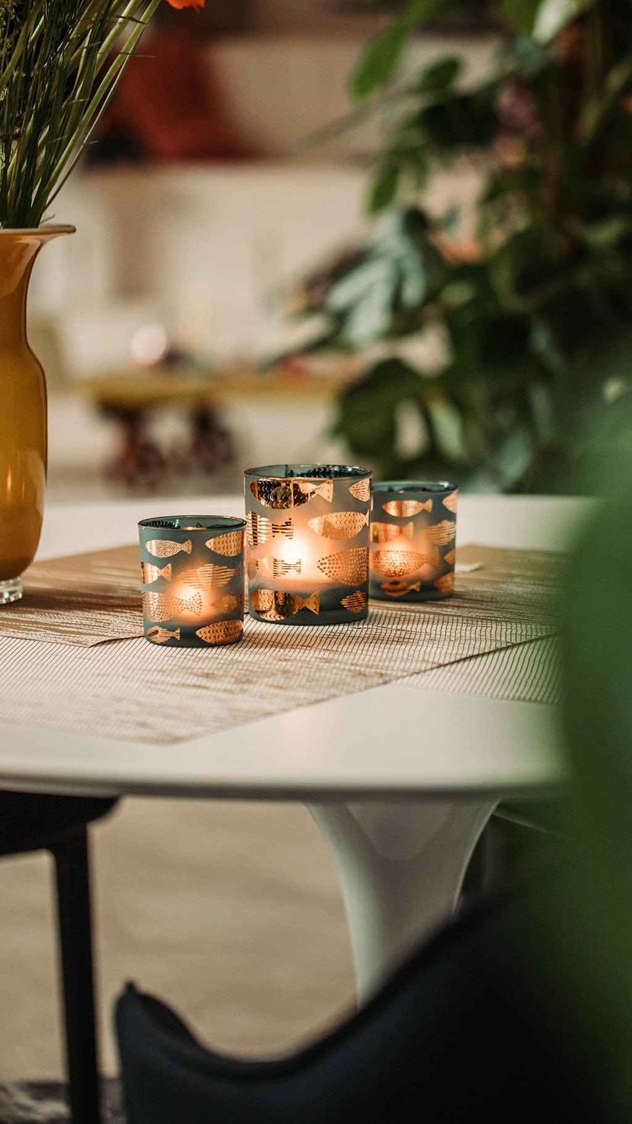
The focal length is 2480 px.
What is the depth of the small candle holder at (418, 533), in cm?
182.4
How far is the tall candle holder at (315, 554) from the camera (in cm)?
176.0
